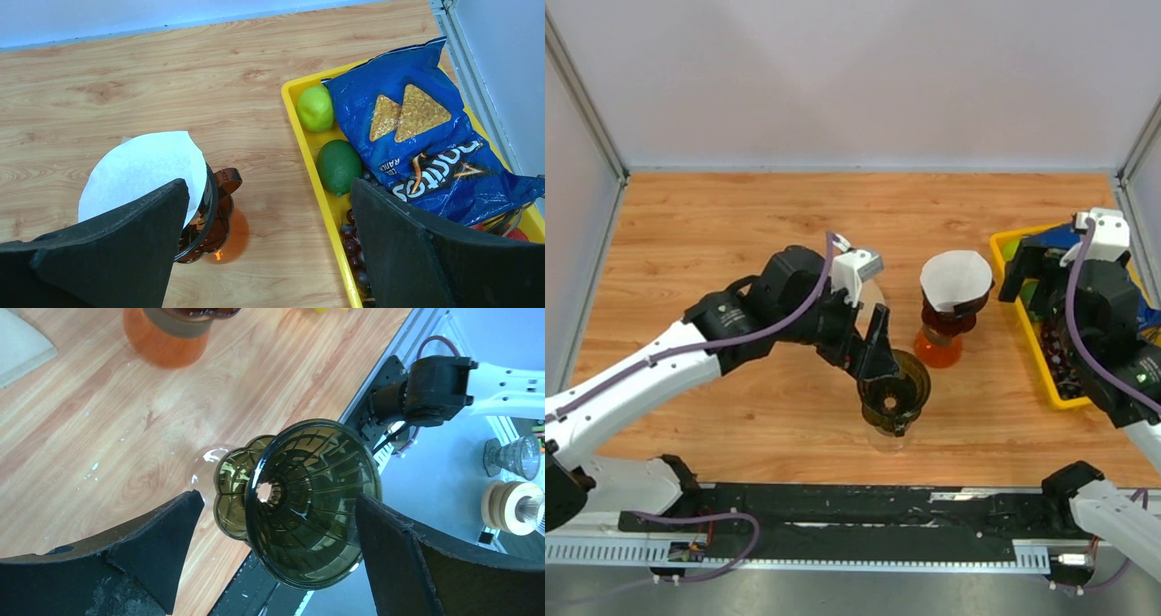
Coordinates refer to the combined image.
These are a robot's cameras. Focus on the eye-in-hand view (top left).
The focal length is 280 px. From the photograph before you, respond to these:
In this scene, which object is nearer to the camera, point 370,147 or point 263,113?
point 370,147

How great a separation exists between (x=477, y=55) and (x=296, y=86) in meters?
0.376

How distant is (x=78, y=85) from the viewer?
1.921 ft

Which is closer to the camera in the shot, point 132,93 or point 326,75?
point 326,75

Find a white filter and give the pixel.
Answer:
[141,168]

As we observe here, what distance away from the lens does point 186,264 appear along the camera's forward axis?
0.102 meters

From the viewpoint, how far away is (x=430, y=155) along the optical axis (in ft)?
1.096

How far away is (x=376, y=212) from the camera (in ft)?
0.308

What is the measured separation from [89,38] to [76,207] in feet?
1.415

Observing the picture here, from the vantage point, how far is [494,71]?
490 millimetres

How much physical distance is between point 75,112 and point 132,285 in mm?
623

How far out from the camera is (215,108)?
517mm

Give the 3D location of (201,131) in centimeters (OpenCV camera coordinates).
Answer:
(-12.4, -3.7, 50.2)

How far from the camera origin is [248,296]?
0.387 meters

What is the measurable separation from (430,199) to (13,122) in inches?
30.37

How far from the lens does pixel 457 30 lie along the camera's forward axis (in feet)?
1.827

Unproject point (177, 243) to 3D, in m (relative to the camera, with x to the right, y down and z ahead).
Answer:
(-0.031, 0.031, 0.093)

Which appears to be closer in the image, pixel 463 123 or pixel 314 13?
pixel 463 123
